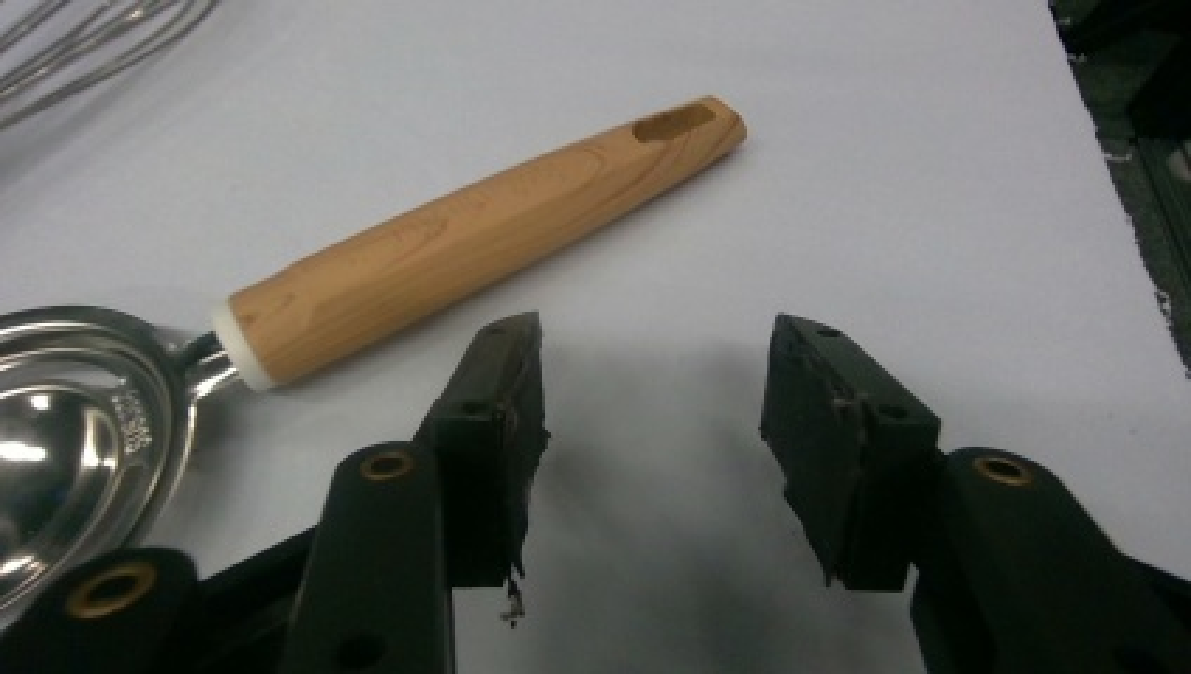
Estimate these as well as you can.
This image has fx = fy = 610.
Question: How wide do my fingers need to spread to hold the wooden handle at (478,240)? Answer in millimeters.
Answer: 21 mm

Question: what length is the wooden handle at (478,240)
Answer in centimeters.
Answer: 12.7 cm

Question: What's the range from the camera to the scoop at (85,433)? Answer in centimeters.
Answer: 11.4 cm

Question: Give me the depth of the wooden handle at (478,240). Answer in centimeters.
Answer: 13.0 cm

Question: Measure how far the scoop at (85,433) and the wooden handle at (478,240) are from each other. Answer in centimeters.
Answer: 8.3 cm

